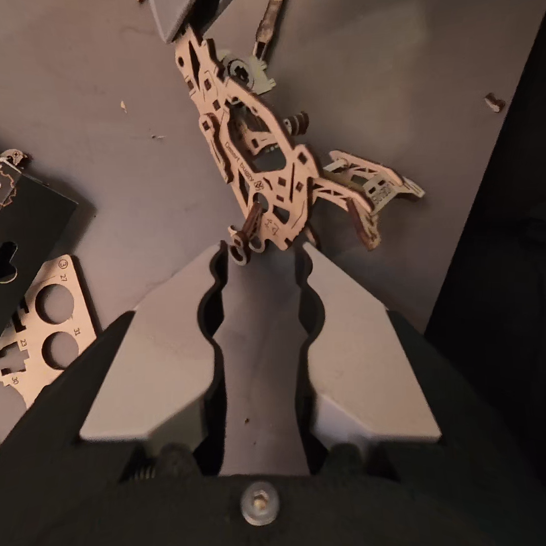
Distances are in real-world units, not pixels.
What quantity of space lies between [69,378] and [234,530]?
50 mm

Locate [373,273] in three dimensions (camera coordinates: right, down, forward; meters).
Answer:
(0.051, 0.001, 0.165)

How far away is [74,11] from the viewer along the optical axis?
0.576 feet

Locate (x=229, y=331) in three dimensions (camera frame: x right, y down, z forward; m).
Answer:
(-0.023, 0.030, 0.166)

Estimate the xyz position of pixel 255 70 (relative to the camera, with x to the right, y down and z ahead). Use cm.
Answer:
(-0.8, -8.7, 14.1)

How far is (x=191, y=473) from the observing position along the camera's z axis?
0.055 meters

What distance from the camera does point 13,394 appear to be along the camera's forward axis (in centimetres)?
16.7

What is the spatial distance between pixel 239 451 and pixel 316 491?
0.424 ft

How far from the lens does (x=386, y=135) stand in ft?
0.552

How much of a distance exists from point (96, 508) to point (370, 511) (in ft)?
0.134

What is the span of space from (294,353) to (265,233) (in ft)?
0.204

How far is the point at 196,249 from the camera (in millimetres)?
169

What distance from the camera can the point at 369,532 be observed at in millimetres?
46

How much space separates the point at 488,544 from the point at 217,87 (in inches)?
5.72

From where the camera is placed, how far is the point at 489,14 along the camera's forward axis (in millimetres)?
169

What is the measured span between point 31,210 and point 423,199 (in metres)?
0.192

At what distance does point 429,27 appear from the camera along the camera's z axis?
0.557 feet

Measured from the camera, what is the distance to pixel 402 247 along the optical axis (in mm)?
166
